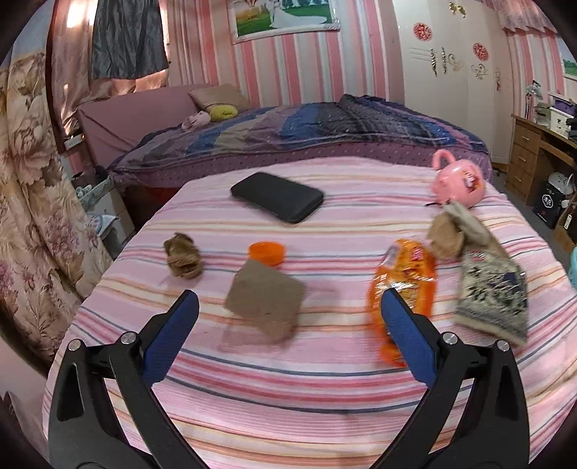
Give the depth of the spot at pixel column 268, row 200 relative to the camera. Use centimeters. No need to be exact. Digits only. 34
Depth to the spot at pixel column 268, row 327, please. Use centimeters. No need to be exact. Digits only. 16
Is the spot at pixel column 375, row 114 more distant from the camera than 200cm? no
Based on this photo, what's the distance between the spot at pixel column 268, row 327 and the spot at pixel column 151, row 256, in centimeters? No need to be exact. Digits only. 21
